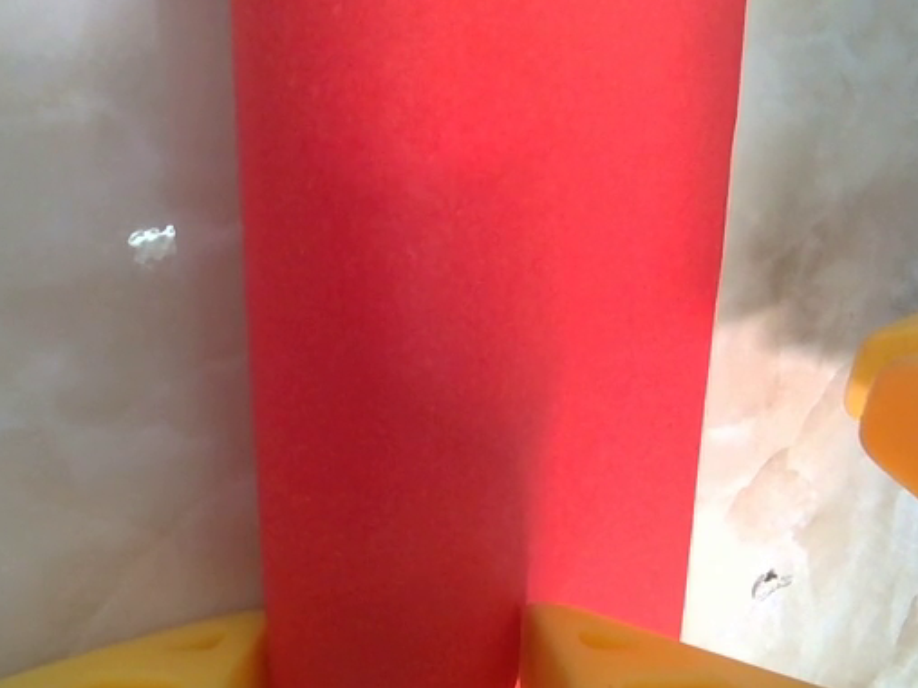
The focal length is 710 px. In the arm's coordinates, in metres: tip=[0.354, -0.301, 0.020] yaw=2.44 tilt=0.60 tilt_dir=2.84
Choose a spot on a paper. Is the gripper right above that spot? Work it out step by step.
Paper: at (477, 208)
Spot straight below the gripper: (399, 635)
Error right in the picture ≈ 0.005 m
Error up in the picture ≈ 0.056 m
Picture right, in the arm's axes = (cos(yaw), sin(yaw)) = (cos(2.44), sin(2.44)) = (-0.764, 0.645)
Picture up, in the arm's axes = (-sin(yaw), cos(yaw)) = (-0.645, -0.764)
Move = error right * picture right + error up * picture up = 0.005 * (-0.764, 0.645) + 0.056 * (-0.645, -0.764) = (-0.040, -0.040) m
Goal = tip + move = (0.354, -0.301) + (-0.040, -0.040) = (0.314, -0.341) m
Length of the move = sqrt((-0.040)^2 + (-0.040)^2) = 0.057 m
Lined up (within 0.02 m)? 0.057 >= 0.02, so no
